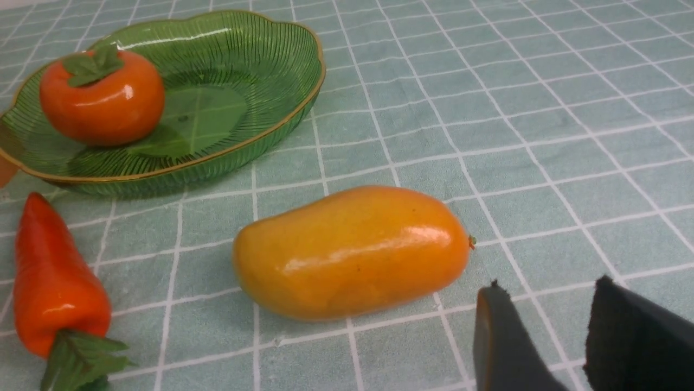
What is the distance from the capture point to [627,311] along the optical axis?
0.098 m

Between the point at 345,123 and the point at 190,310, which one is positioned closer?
the point at 190,310

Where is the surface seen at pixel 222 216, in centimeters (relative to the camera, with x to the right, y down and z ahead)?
(-8.8, 0.8, 32.1)

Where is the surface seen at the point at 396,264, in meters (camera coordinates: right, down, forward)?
(0.018, 0.028, 0.228)

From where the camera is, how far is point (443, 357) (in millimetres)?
232

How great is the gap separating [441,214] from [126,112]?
248 millimetres

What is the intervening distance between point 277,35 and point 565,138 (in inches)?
10.40

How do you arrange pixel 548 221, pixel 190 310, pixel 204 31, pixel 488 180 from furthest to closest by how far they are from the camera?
pixel 204 31 > pixel 488 180 > pixel 548 221 > pixel 190 310

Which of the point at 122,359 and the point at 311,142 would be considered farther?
the point at 311,142

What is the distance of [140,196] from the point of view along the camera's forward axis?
345 mm

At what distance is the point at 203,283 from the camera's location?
281 millimetres

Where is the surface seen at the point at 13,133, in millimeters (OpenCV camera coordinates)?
(-251, -52, 360)

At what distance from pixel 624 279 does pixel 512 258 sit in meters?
0.055

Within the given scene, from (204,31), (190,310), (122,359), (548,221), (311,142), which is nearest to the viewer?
(122,359)

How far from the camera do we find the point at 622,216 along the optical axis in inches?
11.29

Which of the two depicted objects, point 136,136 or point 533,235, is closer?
point 533,235

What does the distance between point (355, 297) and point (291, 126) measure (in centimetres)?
16.7

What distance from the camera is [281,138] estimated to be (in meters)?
0.353

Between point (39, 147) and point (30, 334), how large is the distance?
20.3cm

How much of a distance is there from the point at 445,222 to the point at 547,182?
111mm

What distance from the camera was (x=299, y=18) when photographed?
554 millimetres

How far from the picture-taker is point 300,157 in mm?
361

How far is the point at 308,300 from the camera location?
0.752ft
